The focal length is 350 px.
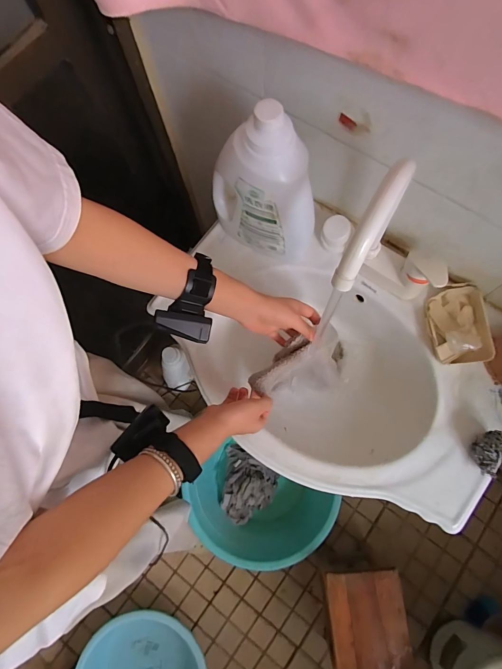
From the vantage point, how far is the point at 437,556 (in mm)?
1216

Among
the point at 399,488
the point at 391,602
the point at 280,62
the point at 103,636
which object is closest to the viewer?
the point at 280,62

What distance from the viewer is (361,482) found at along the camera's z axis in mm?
524

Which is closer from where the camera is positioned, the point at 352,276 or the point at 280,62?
the point at 352,276

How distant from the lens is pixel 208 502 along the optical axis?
1.168m

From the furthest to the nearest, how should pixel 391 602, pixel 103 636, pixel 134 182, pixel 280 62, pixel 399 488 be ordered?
pixel 103 636 > pixel 391 602 > pixel 134 182 > pixel 399 488 > pixel 280 62

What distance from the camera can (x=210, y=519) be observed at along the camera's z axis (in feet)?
3.699

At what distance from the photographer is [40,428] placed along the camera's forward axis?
0.306m

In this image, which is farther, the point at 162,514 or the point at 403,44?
the point at 162,514

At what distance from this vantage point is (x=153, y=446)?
38.5 cm

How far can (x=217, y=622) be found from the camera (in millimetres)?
1135

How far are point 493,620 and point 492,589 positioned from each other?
8.5cm

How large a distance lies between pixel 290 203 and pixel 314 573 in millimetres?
1219

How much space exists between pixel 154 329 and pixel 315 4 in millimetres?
1014

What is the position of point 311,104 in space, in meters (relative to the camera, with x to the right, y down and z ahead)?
(0.084, -0.319, 0.494)

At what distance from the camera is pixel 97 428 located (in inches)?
17.06

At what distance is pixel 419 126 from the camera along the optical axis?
0.422 m

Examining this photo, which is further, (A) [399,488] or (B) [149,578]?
(B) [149,578]

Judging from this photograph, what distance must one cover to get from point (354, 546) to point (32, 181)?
129.0 centimetres

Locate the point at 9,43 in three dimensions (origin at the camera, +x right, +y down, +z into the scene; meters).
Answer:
(-0.345, -0.415, 0.509)

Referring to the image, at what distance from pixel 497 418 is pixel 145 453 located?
0.519 metres

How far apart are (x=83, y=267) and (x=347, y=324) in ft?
1.657

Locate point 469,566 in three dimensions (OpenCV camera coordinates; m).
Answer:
(0.739, 0.782, 1.183)
